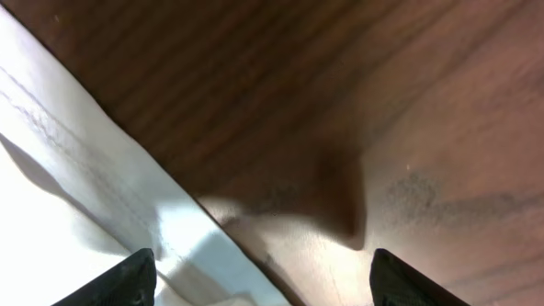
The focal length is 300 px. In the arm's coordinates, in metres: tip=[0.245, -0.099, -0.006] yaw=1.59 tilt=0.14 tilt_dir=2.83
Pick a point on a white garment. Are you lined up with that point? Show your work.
White garment: at (72, 188)
Going straight down, the gripper lands at: (260, 257)
Gap right in the image ~ -0.060 m
Gap up in the image ~ 0.026 m
Image right, in the arm's axes = (cos(yaw), sin(yaw)) = (cos(1.59), sin(1.59)) = (-0.019, 1.000)
Image up, in the arm's axes = (-sin(yaw), cos(yaw)) = (-1.000, -0.019)
Move = gap right * image right + gap up * image up = -0.060 * (-0.019, 1.000) + 0.026 * (-1.000, -0.019) = (-0.025, -0.060) m
Target = tip + move = (0.245, -0.099) + (-0.025, -0.060) = (0.220, -0.159) m
Length of the move = sqrt((-0.025)**2 + (-0.060)**2) = 0.065 m
Lined up (within 0.02 m)? 0.065 >= 0.02, so no
